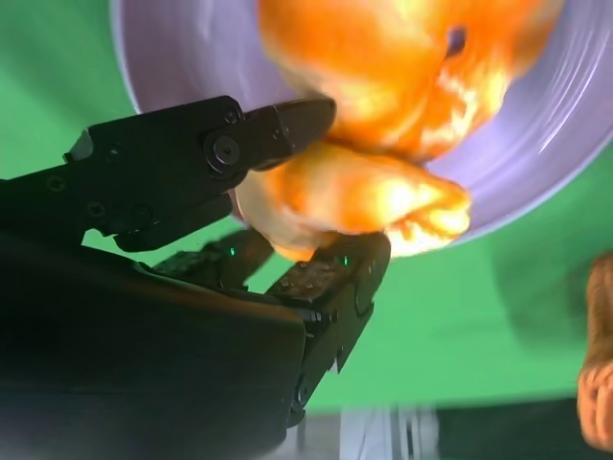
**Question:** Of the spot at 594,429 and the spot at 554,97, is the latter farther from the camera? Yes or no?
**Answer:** no

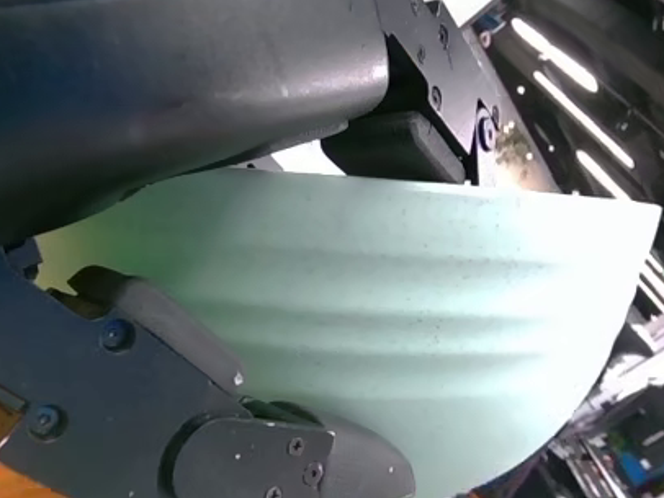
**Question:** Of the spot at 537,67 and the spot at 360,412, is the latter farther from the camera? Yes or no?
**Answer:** no

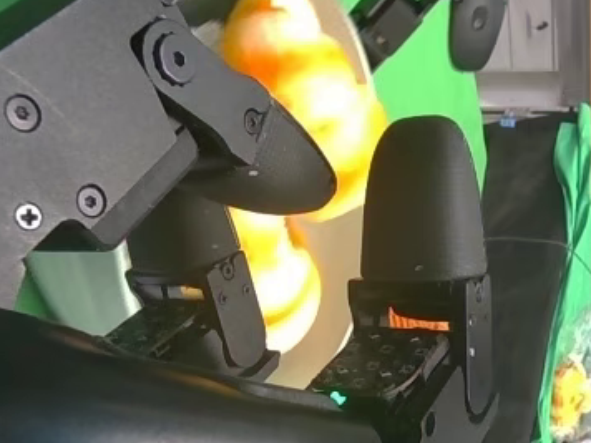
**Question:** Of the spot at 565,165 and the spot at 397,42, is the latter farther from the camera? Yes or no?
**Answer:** no

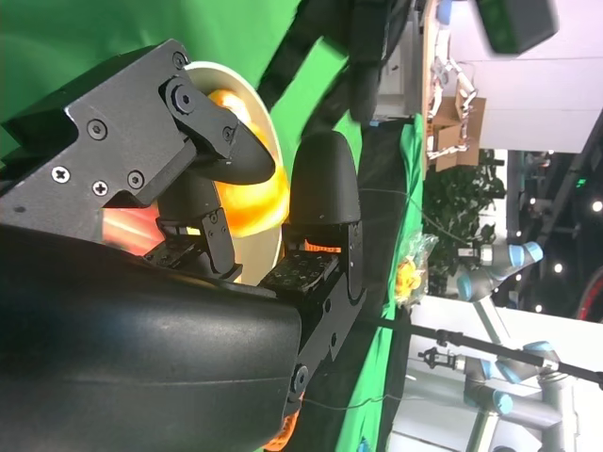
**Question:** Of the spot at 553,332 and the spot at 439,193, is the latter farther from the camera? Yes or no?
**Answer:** yes

